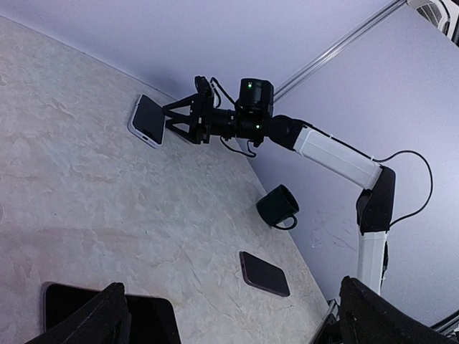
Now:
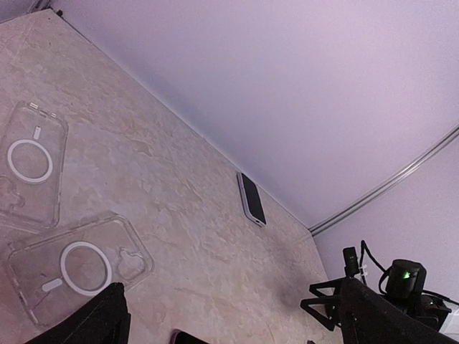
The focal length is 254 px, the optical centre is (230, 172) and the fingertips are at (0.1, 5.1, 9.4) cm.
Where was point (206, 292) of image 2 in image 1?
[84, 225]
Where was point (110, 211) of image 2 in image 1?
out of view
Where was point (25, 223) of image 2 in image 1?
out of view
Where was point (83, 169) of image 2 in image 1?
out of view
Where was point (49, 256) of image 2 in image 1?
out of view
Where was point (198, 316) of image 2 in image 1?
[75, 258]
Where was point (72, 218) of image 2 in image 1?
out of view
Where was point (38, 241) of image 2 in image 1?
out of view
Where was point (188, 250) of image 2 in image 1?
[53, 179]
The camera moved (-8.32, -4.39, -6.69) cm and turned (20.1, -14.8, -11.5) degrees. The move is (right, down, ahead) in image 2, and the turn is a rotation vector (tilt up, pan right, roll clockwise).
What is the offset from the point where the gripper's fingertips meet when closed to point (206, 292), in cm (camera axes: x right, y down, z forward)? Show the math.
Match in image 1: (84, 225)
Lens distortion: too large to triangulate
Depth by eye ~ 31.8 cm
Right of the camera ~ -3.2 cm
Down from the camera ~ 16.4 cm
Offset = (right, down, depth) - fingertips = (-3.2, 16.4, 31.8) - (0.1, 5.1, 9.4) = (-3.3, 11.3, 22.4) cm
Between the fingers? no
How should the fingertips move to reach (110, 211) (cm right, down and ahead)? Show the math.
Match in image 1: out of view, so can't triangulate
Depth by eye ~ 27.0 cm
Right of the camera ~ -13.9 cm
Down from the camera ~ 4.6 cm
Offset = (right, down, depth) - fingertips = (-13.9, 4.6, 27.0) - (0.1, 5.1, 9.4) = (-14.0, -0.5, 17.6) cm
Between the fingers? no
